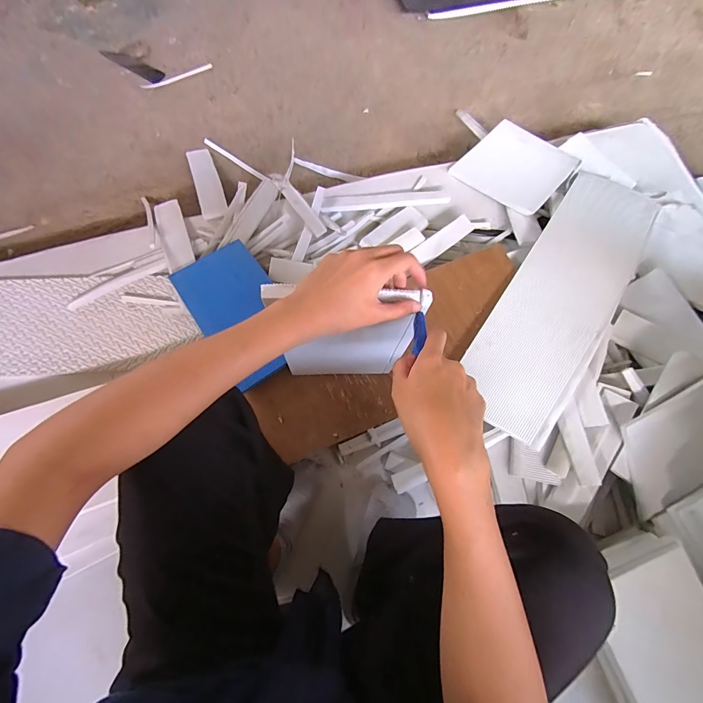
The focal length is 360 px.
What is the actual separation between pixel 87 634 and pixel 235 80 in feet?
4.140

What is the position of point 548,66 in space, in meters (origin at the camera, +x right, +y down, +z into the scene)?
(0.569, -0.825, 1.045)

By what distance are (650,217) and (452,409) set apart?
75.4cm

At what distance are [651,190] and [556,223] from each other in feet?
0.915

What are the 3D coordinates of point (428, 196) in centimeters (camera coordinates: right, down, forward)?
(16.8, -33.8, 78.8)

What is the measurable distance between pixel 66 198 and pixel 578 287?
113.2cm

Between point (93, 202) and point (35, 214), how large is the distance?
5.02 inches

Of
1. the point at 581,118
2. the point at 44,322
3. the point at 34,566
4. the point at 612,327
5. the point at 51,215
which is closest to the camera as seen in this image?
the point at 34,566

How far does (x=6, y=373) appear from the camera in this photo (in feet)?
2.143

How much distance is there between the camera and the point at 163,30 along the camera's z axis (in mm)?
1043

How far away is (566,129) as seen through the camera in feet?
3.196

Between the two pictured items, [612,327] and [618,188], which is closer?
[612,327]

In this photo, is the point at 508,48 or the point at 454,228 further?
the point at 508,48

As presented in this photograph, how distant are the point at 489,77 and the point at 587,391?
954 mm

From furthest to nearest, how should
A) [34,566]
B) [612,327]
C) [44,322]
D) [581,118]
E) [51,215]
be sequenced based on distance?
[581,118], [51,215], [44,322], [612,327], [34,566]

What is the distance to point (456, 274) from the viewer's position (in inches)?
26.69

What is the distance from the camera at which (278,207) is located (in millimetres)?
777

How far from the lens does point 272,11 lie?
106.3 cm

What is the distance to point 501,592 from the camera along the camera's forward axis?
236 mm

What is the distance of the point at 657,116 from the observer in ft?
3.237

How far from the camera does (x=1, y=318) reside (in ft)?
2.243

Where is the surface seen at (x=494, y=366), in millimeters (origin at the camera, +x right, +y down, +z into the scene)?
(239, 25, 602)

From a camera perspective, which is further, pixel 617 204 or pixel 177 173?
pixel 177 173
